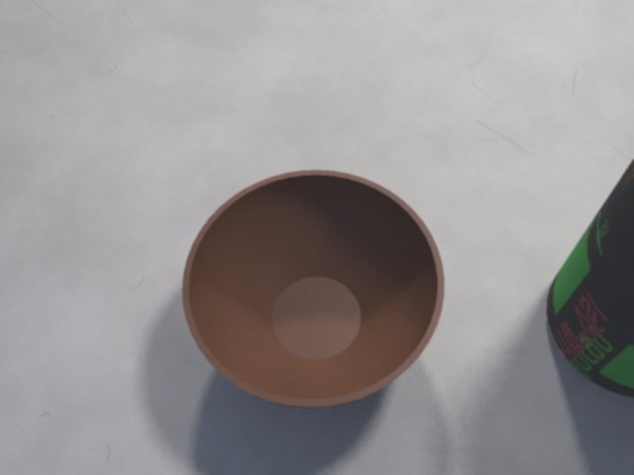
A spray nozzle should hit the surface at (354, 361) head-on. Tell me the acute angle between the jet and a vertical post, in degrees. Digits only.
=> 44
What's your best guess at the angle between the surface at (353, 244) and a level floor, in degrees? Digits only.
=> 48
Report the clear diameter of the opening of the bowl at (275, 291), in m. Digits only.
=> 0.092
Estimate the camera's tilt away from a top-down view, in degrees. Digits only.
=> 30
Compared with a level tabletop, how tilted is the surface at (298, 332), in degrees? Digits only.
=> 0
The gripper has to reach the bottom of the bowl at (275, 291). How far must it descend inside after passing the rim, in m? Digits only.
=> 0.039
